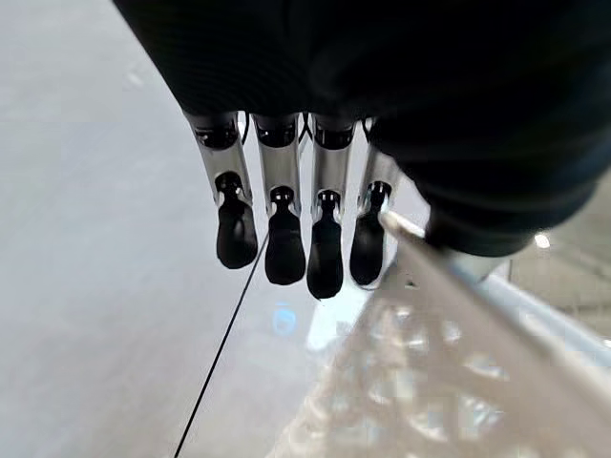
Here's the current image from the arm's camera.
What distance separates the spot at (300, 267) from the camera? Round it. 0.13 meters.
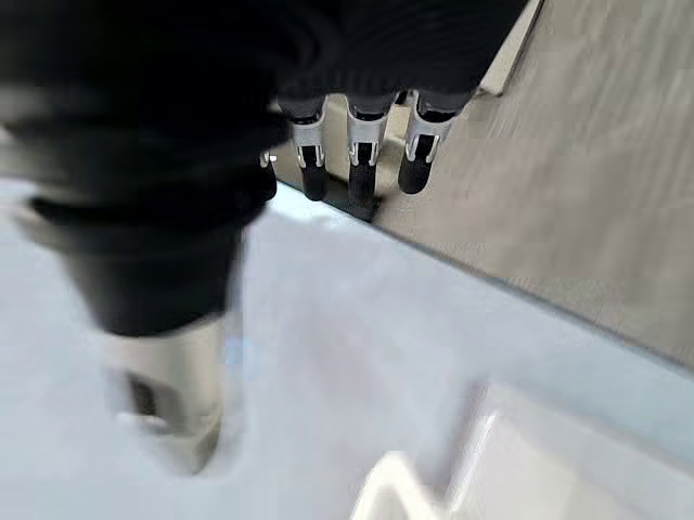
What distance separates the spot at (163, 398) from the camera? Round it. 0.10 meters.
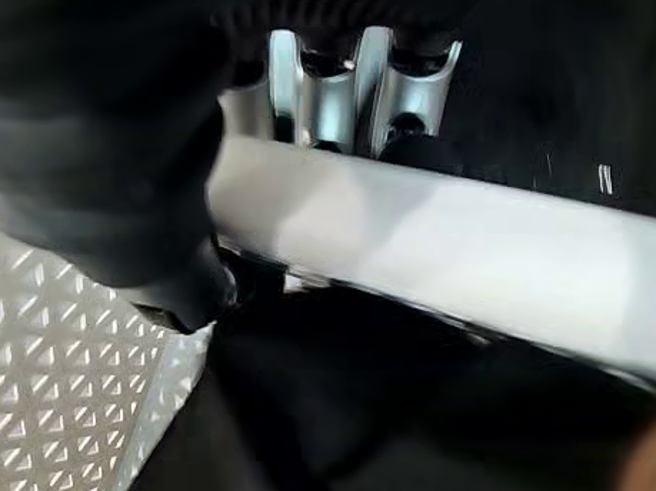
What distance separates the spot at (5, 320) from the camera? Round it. 0.13 meters.
